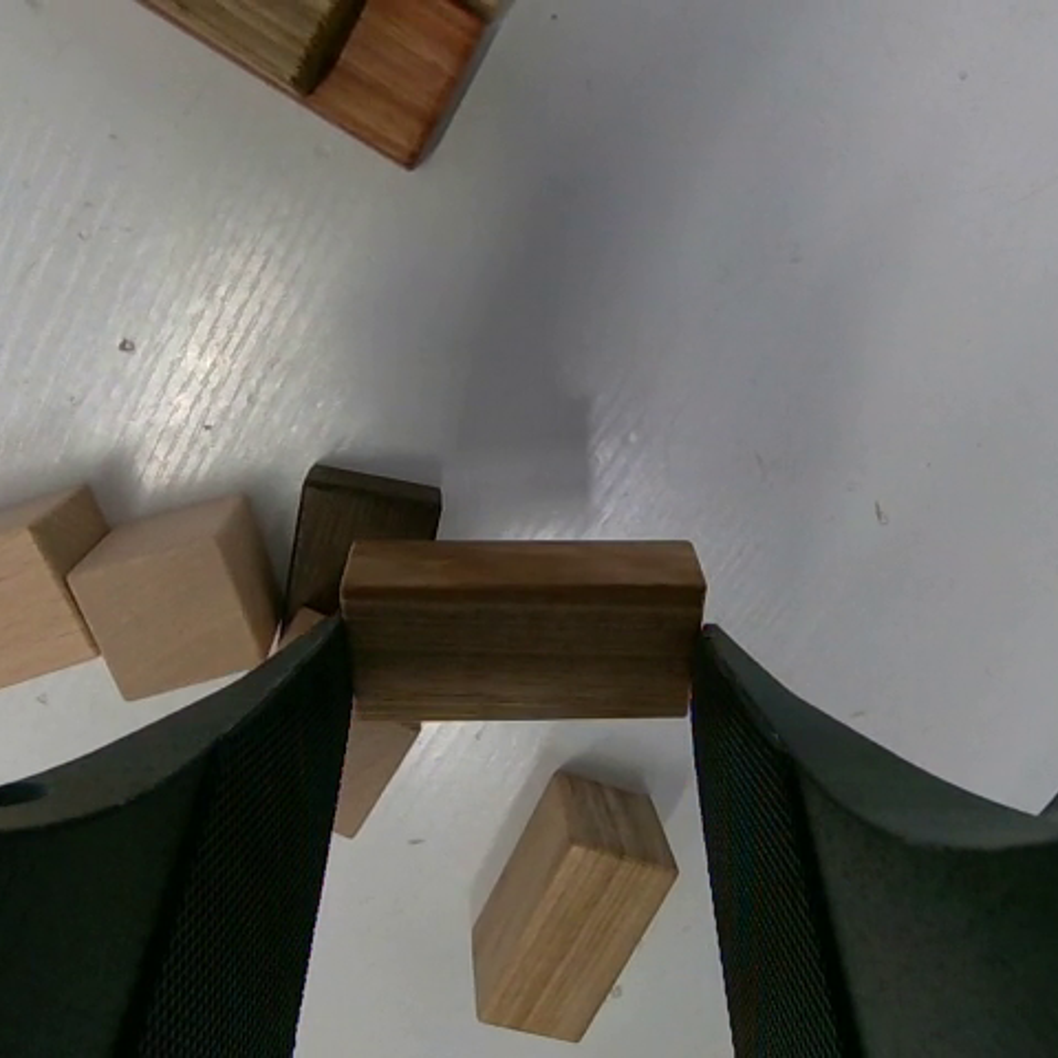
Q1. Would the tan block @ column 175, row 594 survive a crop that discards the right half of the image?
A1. yes

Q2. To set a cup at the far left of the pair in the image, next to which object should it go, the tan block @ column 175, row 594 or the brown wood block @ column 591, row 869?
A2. the tan block

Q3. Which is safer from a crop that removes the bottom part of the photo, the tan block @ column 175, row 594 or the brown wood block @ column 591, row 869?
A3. the tan block

